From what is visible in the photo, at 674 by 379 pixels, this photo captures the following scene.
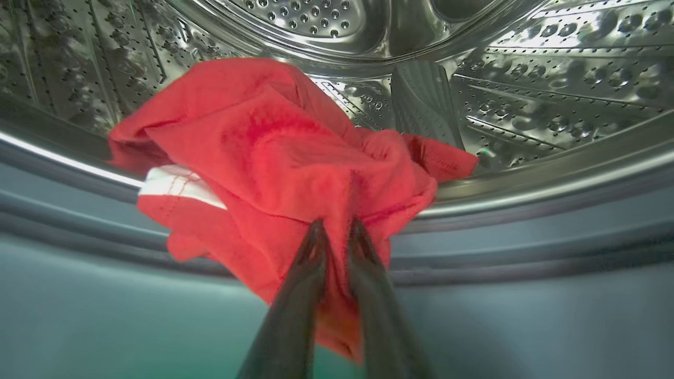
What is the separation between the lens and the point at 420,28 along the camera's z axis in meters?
0.286

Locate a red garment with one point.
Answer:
(274, 153)

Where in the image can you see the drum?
(553, 79)

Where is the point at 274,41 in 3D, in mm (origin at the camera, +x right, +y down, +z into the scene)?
(-77, -196, 312)

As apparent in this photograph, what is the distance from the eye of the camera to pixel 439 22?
0.276 m

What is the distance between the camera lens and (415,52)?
29.8 cm

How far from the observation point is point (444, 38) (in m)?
0.282

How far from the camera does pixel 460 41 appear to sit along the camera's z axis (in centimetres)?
27.3

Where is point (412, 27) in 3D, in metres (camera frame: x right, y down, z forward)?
(0.086, -0.197, 0.288)

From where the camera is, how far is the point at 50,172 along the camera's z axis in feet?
0.349

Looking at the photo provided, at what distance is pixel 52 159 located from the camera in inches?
4.13

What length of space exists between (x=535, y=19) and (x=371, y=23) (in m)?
0.164

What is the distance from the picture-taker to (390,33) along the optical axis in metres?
0.298
